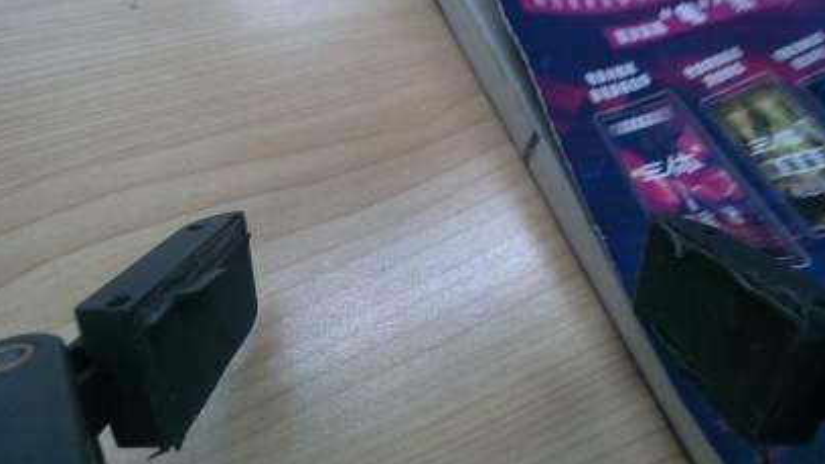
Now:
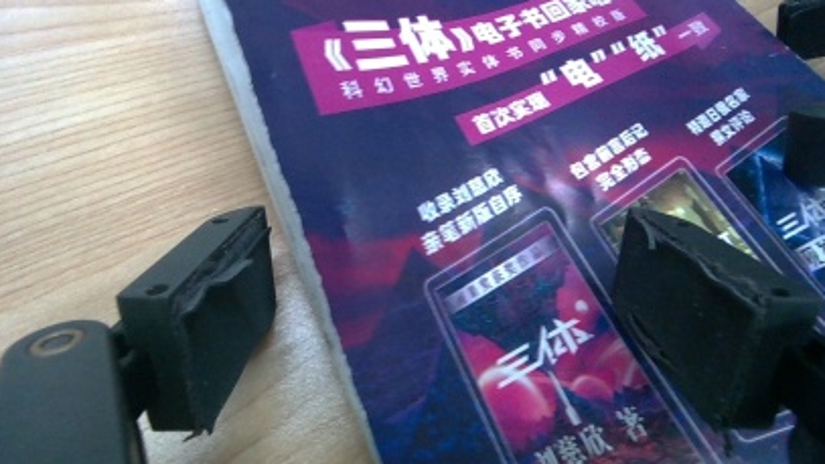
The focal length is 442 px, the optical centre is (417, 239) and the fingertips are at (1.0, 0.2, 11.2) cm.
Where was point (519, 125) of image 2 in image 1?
[646, 41]
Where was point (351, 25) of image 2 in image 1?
out of view
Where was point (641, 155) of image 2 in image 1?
[738, 66]
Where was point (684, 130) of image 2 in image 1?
[772, 55]
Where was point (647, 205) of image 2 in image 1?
[741, 98]
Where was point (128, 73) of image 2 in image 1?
out of view
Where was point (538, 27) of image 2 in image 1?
out of view
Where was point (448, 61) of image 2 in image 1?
out of view
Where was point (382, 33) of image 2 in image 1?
out of view
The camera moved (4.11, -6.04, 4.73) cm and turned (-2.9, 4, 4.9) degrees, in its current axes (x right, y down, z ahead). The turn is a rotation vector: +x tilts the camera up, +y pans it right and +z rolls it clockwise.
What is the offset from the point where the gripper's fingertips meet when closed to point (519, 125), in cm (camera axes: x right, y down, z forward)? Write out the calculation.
Match in image 1: (646, 41)
Lens distortion: small
Corrected for the turn = (646, 41) rotated by (2.9, -4, -4.9) degrees = (595, 3)
Shift in y = 3 - 125 = -122 px
Pixels from centre = 3 - 239 = -236 px
Depth = (focal length * move down - pixels from centre * move ahead) / shift = (442 * (-6.04) - (-236) * 4.73) / (-122) = (-2669.68 - (-1116.28)) / (-122) = -1553.4 / (-122) = 12.7 cm
Right of the camera = (x - centre x) * depth / focal length = (519 - 417) * 12.7 / 442 = 2.9 cm
Down from the camera = (y - centre y) * depth / focal length = (125 - 239) * 12.7 / 442 = -3.3 cm
Offset = (right, down, depth) - fingertips = (2.9, -3.3, 12.7) - (1.0, 0.2, 11.2) = (1.9, -3.5, 1.5) cm
Would closing now pinch that exact spot? no
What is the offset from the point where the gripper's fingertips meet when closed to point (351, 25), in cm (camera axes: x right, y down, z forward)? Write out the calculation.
Match in image 1: out of view, so can't triangulate
Depth: about 11.7 cm
Right of the camera = (x - centre x) * depth / focal length = (351 - 417) * 11.7 / 442 = -1.7 cm
Down from the camera = (y - centre y) * depth / focal length = (25 - 239) * 11.7 / 442 = -5.7 cm
Offset = (right, down, depth) - fingertips = (-1.7, -5.7, 11.7) - (1.0, 0.2, 11.2) = (-2.7, -5.9, 0.5) cm
Would closing now pinch that exact spot? no
